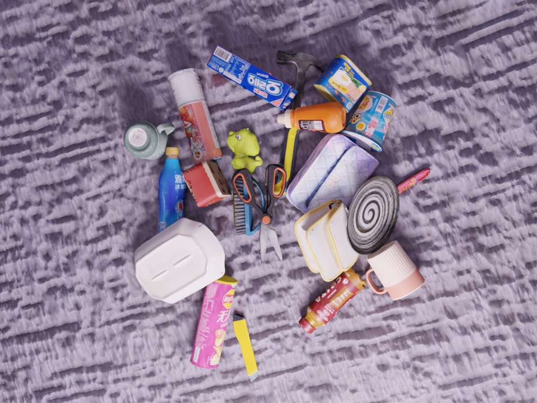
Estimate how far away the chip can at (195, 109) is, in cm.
118.2
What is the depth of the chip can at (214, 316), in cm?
119.7
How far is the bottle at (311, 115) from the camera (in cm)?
111.9
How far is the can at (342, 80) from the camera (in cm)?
112.5
